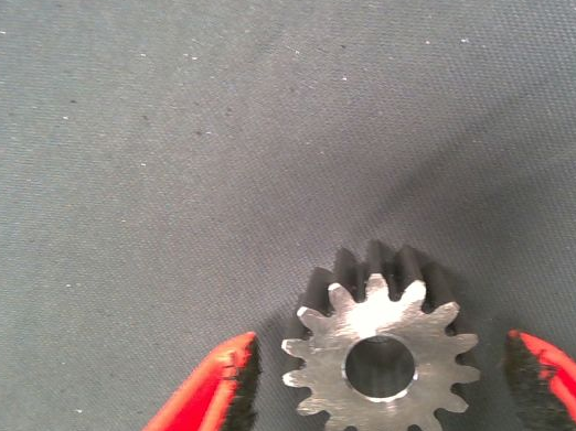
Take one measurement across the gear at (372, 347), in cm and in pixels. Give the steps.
True size ≈ 4.0 cm
Endpoints: (330, 274), (417, 426)
Size in the image = √((417 − 330)² + (426 − 274)²) = 175 px
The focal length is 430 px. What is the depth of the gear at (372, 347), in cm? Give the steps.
Distance from the camera = focal length × true size / size in the image = 430 × 4.0 / 175 = 9.8 cm
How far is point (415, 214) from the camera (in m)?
0.104
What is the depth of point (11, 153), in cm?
10.5
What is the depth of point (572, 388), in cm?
7.3
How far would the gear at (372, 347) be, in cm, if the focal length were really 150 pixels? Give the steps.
Distance from the camera = focal length × true size / size in the image = 150 × 4.0 / 175 = 3.4 cm
